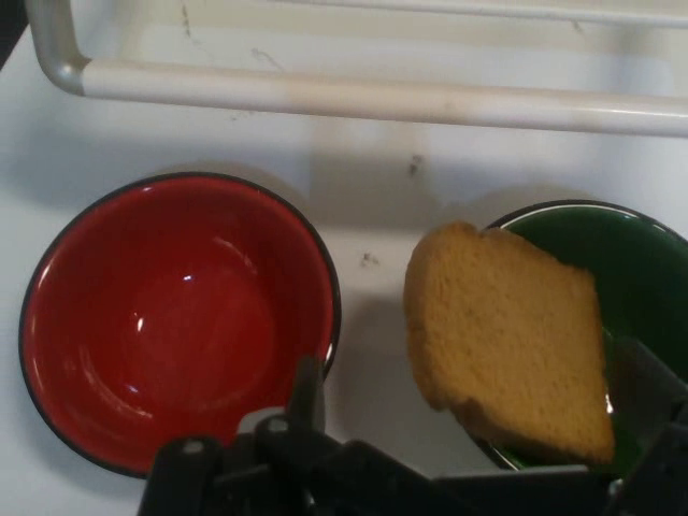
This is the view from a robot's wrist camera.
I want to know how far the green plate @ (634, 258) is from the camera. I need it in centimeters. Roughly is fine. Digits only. 35
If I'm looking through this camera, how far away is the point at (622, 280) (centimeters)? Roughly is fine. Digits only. 35
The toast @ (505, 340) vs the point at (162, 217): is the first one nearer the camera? Yes.
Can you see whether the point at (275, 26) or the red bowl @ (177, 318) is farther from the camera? point at (275, 26)
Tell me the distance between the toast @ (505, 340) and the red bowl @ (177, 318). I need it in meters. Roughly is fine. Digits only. 0.19
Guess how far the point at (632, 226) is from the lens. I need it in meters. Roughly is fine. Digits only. 0.34
